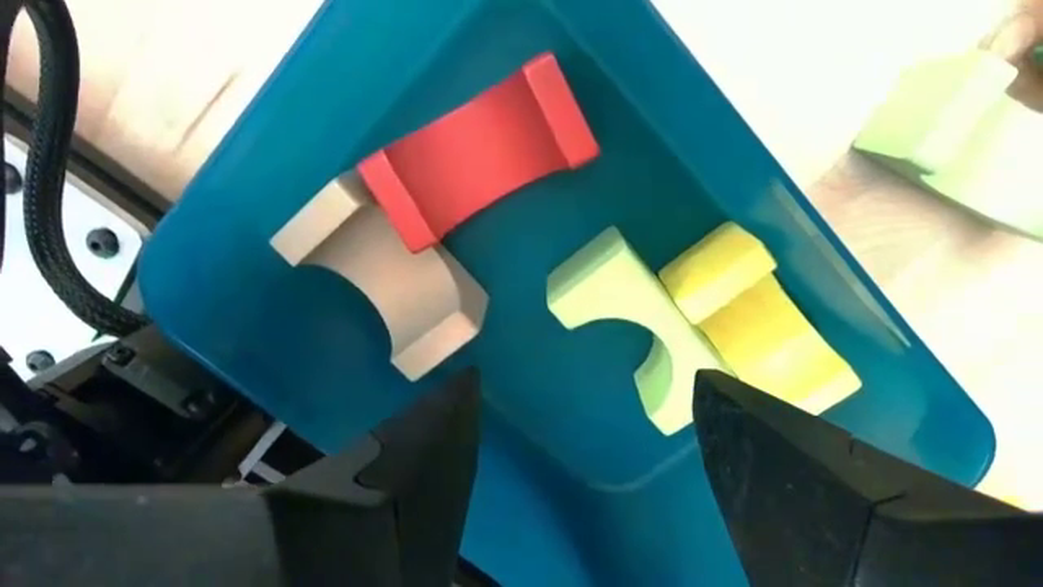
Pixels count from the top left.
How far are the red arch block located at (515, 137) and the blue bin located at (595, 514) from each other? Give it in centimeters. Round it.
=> Approximately 15 cm.
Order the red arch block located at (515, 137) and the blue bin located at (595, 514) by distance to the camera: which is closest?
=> It looks like the red arch block is nearer.
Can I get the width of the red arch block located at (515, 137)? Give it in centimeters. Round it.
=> The red arch block located at (515, 137): about 3 cm.
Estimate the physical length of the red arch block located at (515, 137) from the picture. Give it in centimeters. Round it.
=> My estimate is 6 cm.
